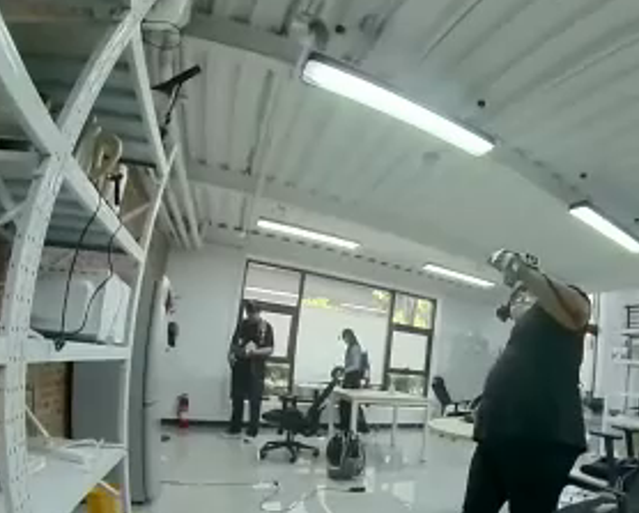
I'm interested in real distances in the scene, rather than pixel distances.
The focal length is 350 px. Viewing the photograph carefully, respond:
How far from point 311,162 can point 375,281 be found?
8.157 feet

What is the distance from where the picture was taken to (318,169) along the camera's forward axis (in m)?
3.625

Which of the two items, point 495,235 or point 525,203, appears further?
point 495,235

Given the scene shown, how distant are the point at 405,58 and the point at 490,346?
402.4 centimetres

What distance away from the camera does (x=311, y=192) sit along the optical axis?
13.353 feet

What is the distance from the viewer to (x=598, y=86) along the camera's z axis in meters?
1.695

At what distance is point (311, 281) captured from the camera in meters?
5.633

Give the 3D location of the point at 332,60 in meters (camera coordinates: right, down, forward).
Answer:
(0.003, -0.979, 1.836)

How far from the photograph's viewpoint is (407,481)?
8.524ft

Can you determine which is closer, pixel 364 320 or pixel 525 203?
pixel 525 203

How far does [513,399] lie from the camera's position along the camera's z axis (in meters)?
1.028

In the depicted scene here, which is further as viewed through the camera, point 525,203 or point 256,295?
point 256,295

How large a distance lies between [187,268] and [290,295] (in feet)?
4.973

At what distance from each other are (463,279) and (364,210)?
1.668 m

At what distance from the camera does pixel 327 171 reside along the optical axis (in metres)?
3.644

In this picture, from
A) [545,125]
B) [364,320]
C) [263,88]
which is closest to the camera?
[545,125]

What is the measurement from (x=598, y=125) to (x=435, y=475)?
330.5 centimetres

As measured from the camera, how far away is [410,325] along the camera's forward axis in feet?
16.704

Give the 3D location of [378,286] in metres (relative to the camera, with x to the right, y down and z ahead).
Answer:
(0.873, 0.441, 5.470)

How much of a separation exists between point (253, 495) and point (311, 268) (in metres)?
3.673

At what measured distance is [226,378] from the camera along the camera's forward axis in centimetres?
498.7

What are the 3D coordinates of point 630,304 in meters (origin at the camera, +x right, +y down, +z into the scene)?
(3.775, 0.354, 3.180)

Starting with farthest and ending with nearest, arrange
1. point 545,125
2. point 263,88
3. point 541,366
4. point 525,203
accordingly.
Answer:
point 525,203, point 263,88, point 545,125, point 541,366
